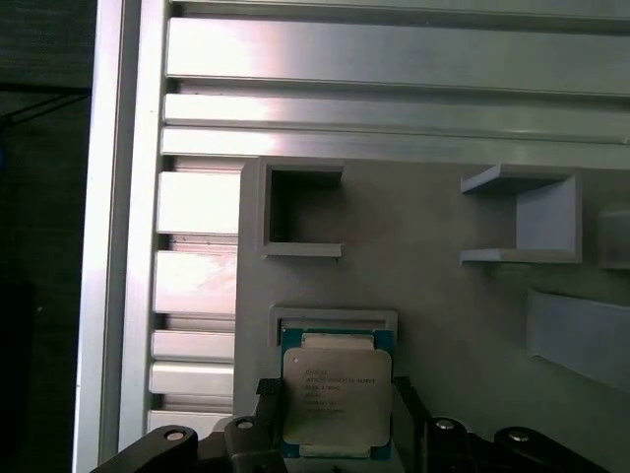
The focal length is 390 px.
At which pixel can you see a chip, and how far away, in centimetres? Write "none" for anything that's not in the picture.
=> (337, 395), 15.1 cm
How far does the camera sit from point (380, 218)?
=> 18.9 cm
